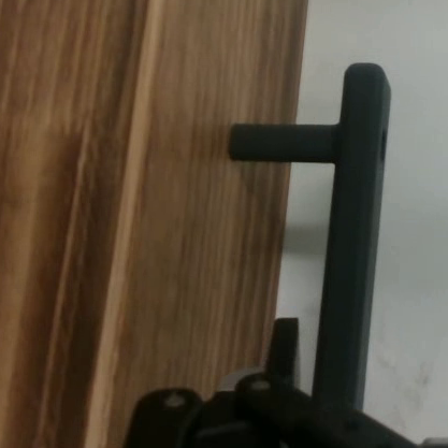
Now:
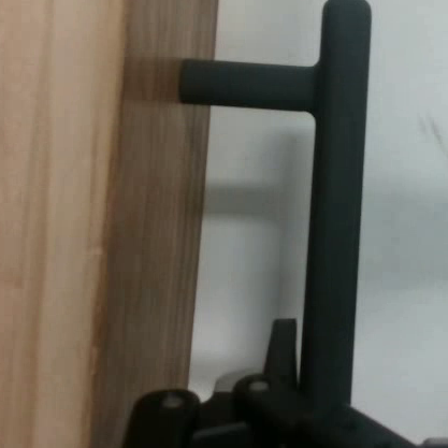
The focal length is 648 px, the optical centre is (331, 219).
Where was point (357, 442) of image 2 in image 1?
on the gripper
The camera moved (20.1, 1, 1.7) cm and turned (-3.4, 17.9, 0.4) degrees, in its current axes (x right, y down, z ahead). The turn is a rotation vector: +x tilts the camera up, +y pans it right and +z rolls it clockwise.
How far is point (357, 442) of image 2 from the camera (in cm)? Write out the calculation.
In image 1: it moves with the camera, so can't triangulate
Depth by eye ≈ 10.3 cm
